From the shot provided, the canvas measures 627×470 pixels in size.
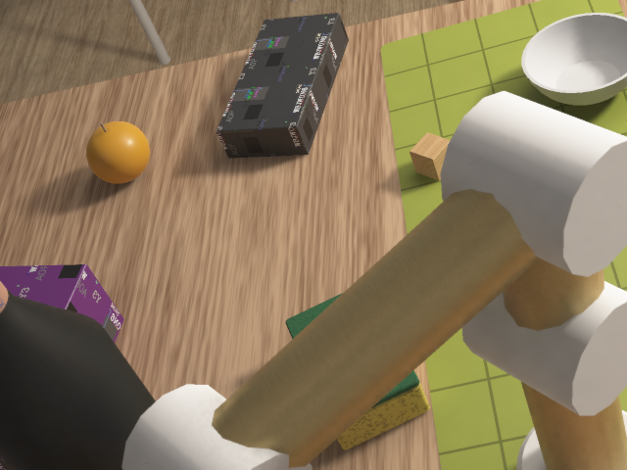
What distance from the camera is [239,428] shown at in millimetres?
545

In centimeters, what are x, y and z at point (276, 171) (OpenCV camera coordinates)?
(-3.4, -5.9, 103.1)

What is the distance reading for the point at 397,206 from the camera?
0.953 m

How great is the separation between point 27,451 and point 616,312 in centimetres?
31.7

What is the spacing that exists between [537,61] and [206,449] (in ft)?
1.887

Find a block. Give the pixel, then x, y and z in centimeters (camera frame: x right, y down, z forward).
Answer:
[429, 156], at (9.9, -6.7, 94.3)

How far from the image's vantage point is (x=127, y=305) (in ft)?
3.186

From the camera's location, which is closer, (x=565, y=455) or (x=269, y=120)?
(x=565, y=455)

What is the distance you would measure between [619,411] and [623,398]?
119mm

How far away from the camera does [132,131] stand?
1.061m

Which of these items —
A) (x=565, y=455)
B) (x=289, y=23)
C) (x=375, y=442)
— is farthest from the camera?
(x=289, y=23)

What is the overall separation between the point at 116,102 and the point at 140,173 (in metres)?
0.145

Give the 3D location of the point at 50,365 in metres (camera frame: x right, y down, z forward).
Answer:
(-0.138, 0.068, 0.578)

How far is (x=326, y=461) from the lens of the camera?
0.799 meters

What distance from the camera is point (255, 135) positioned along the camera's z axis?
1031mm

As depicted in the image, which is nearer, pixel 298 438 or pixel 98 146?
pixel 298 438

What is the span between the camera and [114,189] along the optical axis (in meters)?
1.087

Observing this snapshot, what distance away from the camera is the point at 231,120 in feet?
3.424

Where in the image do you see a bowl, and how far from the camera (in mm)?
(579, 59), 999 mm
